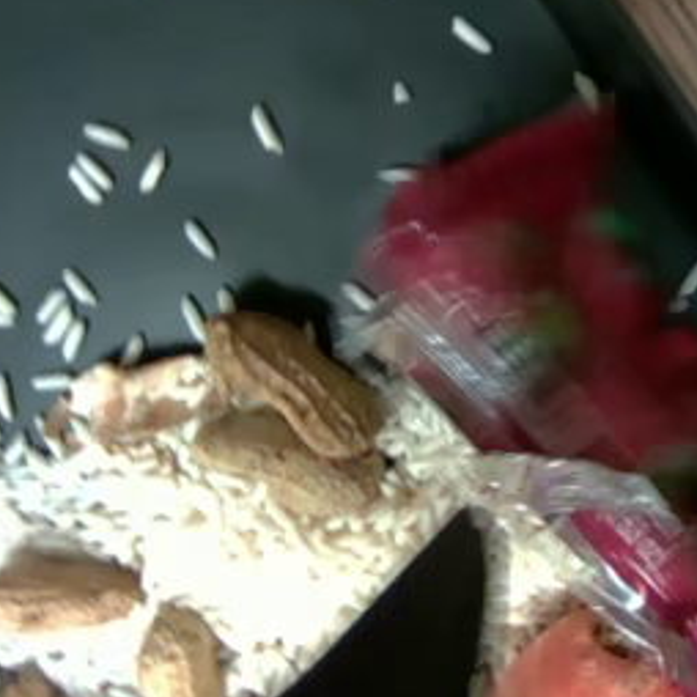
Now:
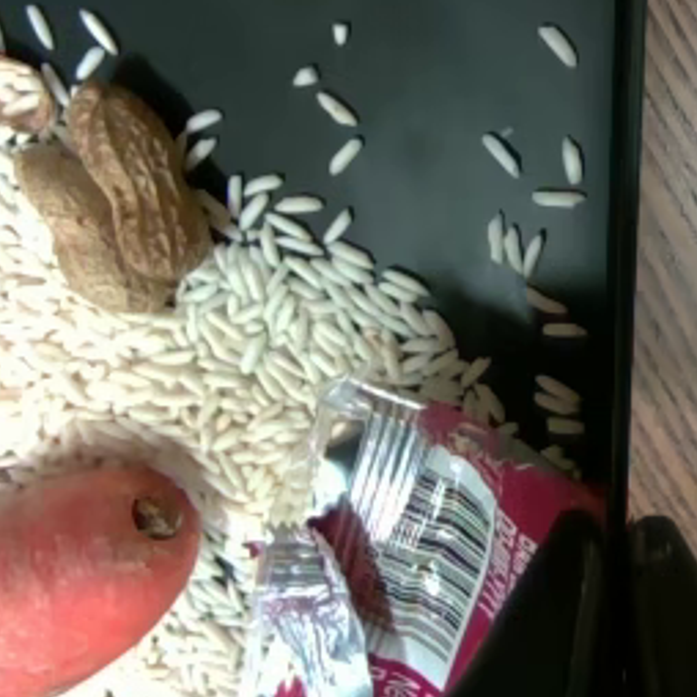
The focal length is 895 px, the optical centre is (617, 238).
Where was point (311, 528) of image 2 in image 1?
hidden
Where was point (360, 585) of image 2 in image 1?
hidden
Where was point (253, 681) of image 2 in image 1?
out of view
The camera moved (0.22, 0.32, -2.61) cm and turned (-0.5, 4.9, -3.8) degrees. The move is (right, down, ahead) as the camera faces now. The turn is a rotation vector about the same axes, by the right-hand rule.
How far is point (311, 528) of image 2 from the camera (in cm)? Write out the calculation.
Match in image 1: hidden, so can't triangulate
Depth by eye: about 16.0 cm
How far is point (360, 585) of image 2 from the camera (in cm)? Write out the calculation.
Match in image 1: hidden, so can't triangulate
Depth by eye: about 15.8 cm
